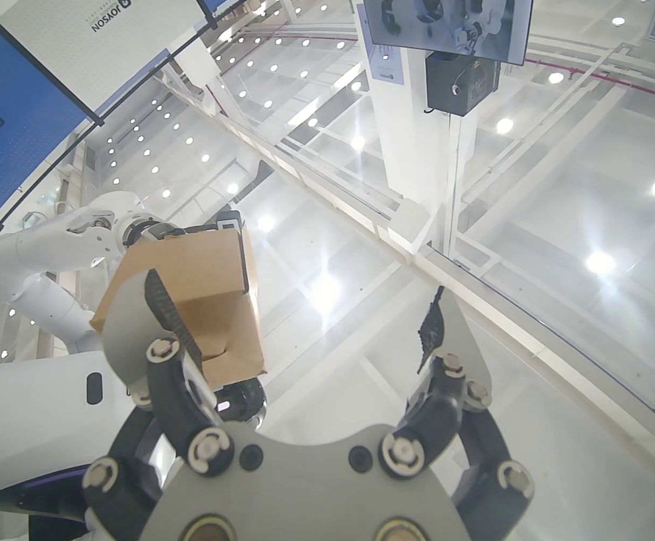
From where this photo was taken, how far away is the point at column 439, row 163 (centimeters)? It's roughly 427.7cm from the lens.
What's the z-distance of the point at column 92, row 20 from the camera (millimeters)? Around 1732mm.
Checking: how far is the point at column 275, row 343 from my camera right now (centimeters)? Depth: 540.2cm.
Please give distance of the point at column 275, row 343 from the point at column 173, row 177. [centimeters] It comes to 538.1cm.
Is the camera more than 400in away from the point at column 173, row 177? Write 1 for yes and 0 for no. 0
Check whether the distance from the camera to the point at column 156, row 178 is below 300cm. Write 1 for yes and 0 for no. 0
